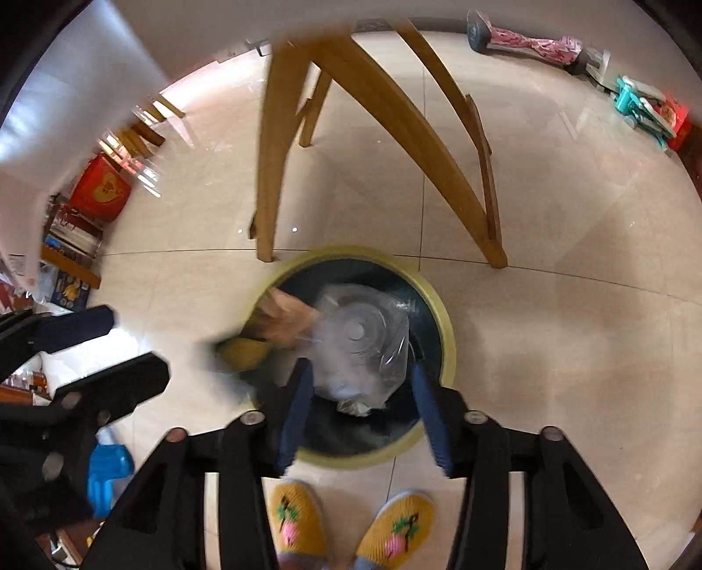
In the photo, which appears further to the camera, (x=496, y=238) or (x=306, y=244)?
(x=306, y=244)

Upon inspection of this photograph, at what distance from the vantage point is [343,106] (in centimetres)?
73.0

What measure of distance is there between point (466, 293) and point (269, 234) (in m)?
0.39

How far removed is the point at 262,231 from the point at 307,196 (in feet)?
0.84

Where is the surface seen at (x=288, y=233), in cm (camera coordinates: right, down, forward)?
(-17.4, -16.1, 61.5)

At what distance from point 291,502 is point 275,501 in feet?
0.13

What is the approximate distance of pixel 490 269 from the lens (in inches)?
19.83

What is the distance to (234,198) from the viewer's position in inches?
27.24

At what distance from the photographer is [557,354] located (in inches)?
16.93

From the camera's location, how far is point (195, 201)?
0.73m

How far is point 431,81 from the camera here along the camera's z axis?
0.72 m

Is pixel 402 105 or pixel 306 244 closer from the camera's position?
pixel 402 105

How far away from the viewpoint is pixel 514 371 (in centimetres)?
44.3

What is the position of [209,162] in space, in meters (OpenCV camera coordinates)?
(-0.562, -0.509, 0.785)

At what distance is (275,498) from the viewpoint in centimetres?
40.2

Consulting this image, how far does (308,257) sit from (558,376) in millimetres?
508

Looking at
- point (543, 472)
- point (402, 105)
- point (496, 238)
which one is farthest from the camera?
point (496, 238)

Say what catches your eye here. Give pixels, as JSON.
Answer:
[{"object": "carton", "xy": [281, 320]}, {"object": "bottle", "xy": [360, 347]}]
